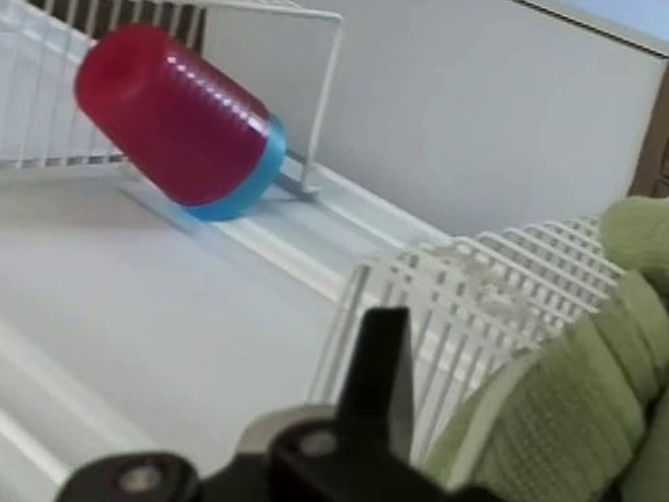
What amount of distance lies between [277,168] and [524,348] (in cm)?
36.9

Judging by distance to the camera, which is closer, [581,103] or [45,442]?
[45,442]

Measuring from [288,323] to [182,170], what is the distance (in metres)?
0.119

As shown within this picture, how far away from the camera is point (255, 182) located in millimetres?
582

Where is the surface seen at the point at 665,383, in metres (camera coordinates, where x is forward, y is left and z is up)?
(0.220, -0.075, -0.030)

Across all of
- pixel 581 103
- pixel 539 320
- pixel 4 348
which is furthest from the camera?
pixel 581 103

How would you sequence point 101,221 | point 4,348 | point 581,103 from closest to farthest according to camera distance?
point 4,348
point 101,221
point 581,103

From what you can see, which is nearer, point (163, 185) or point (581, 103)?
point (163, 185)

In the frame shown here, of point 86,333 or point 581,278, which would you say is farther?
point 86,333

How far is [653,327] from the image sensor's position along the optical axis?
21.6cm

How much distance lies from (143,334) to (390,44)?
0.947 metres

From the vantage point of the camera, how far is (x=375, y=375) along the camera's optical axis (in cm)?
13.4

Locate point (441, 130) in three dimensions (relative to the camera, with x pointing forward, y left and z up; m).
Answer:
(1.303, -0.142, 0.159)

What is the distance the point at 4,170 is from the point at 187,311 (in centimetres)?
16.8

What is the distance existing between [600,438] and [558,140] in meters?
0.995

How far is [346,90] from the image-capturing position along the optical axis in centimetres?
142.0

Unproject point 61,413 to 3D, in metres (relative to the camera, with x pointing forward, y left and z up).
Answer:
(0.393, 0.099, -0.060)

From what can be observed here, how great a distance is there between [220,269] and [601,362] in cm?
33.5

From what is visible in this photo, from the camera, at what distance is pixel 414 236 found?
1.882ft

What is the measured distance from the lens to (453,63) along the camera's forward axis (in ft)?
4.133

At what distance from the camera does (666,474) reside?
21.5 centimetres

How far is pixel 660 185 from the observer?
1.087 meters

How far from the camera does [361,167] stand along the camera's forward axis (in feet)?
4.700
